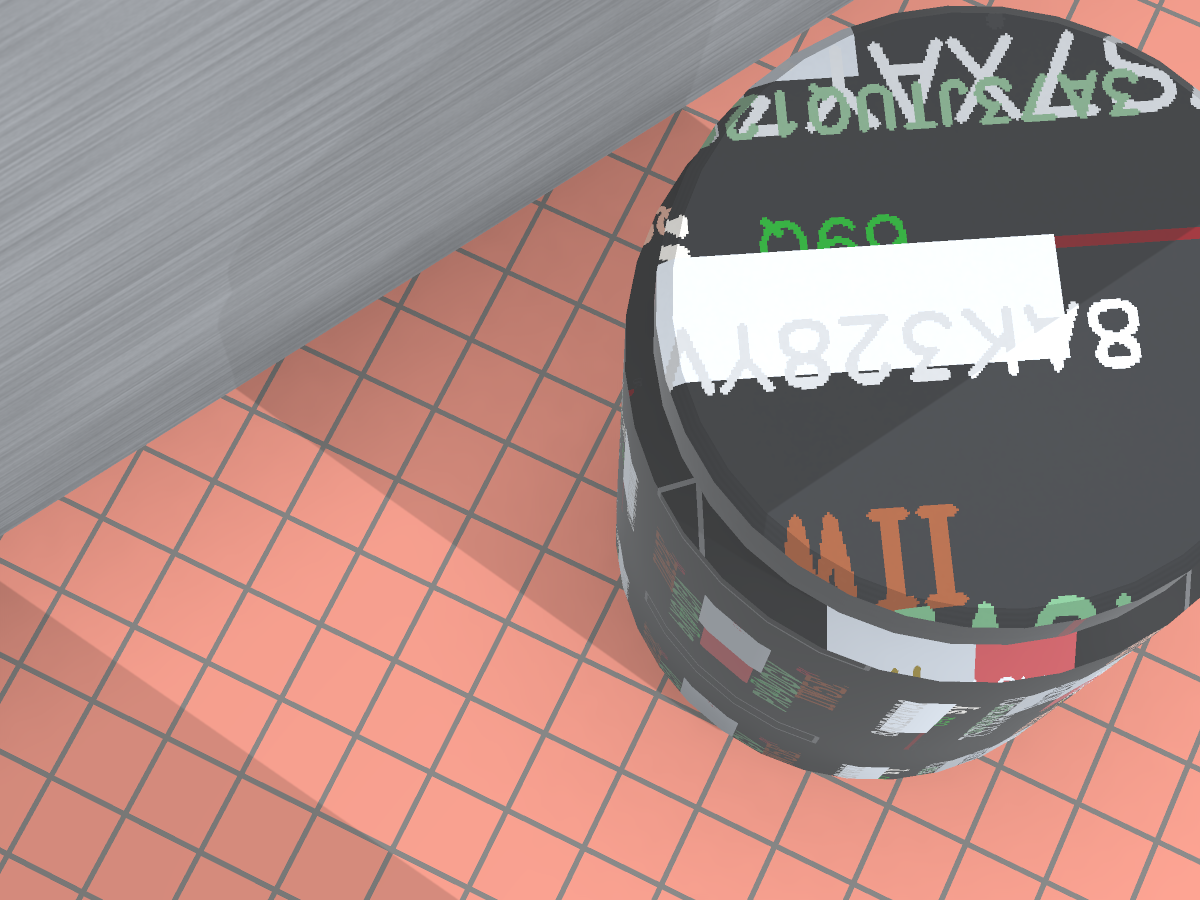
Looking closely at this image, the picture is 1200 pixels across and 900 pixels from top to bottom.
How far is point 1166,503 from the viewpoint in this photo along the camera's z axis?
262mm

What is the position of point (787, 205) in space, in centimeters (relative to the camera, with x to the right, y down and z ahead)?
(2.4, -3.1, 27.3)

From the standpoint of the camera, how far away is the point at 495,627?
38.8cm

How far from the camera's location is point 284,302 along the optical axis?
0.367 metres

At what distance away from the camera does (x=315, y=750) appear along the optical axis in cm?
38.2

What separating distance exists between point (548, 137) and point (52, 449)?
3.92 inches

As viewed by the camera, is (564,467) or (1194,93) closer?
(1194,93)

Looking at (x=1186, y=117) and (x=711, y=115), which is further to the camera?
(x=711, y=115)

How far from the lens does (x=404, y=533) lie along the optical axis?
0.392 m

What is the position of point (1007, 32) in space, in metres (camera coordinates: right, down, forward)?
(0.053, -0.054, 0.279)

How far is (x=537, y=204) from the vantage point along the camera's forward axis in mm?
410

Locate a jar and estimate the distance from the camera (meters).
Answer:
[918, 390], 0.266 meters

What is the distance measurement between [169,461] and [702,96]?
12.2 centimetres

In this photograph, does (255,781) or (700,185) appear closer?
(700,185)

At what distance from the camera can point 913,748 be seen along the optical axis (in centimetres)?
33.7

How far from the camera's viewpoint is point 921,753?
342 millimetres

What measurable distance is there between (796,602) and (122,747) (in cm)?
15.5

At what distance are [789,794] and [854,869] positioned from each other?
0.017 meters
